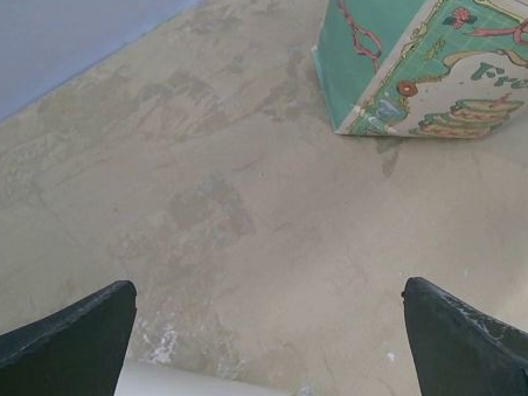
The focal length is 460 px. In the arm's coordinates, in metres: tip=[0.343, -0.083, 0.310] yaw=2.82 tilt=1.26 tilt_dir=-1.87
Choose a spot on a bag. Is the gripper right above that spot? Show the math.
Bag: at (463, 57)
Going straight down, the gripper lands at: (303, 372)
Gap right in the picture ≈ 0.133 m
Gap up in the picture ≈ 0.213 m
Picture right, in the arm's axes = (cos(yaw), sin(yaw)) = (cos(2.82), sin(2.82)) = (-0.949, 0.316)
Picture up, in the arm's axes = (-sin(yaw), cos(yaw)) = (-0.316, -0.949)
Move = gap right × picture right + gap up × picture up = 0.133 × (-0.949, 0.316) + 0.213 × (-0.316, -0.949) = (-0.194, -0.160) m
Goal = tip + move = (0.343, -0.083) + (-0.194, -0.160) = (0.149, -0.243) m
Length of the move = √((-0.194)² + (-0.160)²) = 0.251 m
Lined up (within 0.02 m)? 0.251 ≥ 0.02, so no
